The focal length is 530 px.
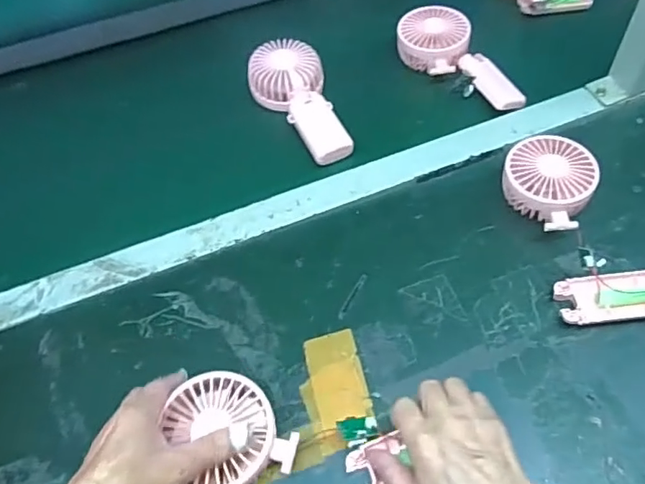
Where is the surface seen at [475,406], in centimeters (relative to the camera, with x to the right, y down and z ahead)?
(11.0, 11.7, 36.3)

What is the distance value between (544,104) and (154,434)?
20.94 inches

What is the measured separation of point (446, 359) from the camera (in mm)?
445

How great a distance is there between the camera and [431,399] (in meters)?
0.37

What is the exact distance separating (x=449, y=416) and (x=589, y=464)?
0.436 feet

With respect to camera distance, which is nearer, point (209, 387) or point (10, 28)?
point (209, 387)

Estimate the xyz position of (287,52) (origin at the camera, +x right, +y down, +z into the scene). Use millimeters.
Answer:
(-39, -226, 645)

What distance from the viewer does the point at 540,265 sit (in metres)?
0.49

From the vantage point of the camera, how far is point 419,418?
36.2cm

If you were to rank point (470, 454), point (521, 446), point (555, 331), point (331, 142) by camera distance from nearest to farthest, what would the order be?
point (470, 454)
point (521, 446)
point (555, 331)
point (331, 142)

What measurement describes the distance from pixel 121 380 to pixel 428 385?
272mm

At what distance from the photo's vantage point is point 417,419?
362 mm

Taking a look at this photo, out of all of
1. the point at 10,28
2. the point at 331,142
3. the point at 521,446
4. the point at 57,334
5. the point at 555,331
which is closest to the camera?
the point at 521,446

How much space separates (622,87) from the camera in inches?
23.37

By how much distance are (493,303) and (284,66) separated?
1.210 ft

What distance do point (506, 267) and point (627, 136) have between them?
242mm

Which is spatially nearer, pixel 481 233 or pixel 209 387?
pixel 209 387

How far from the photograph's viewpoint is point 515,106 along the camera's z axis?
0.61 metres

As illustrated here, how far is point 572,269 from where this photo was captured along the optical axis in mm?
476

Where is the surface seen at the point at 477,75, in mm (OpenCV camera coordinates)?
(189, -200, 625)

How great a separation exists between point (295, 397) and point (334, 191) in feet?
0.73

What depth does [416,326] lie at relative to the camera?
46.9cm
